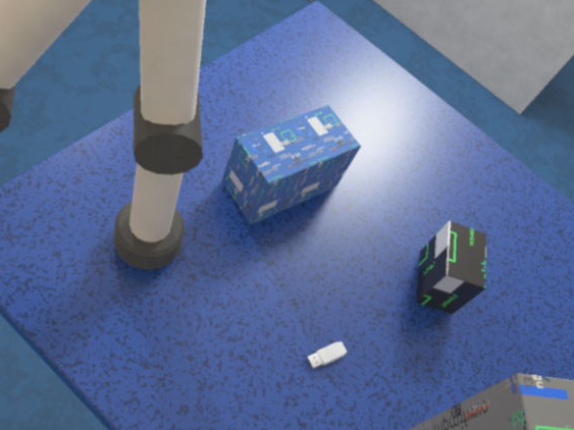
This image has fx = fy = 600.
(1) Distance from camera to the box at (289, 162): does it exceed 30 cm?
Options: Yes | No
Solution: Yes
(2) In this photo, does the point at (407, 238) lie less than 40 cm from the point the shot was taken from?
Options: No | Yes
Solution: No
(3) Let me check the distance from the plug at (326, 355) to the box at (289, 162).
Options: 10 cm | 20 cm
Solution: 20 cm
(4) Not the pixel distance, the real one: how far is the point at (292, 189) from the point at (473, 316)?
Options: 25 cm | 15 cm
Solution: 25 cm
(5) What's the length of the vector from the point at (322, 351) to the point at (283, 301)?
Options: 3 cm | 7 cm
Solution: 7 cm
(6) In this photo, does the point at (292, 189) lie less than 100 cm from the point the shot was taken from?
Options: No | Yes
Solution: Yes
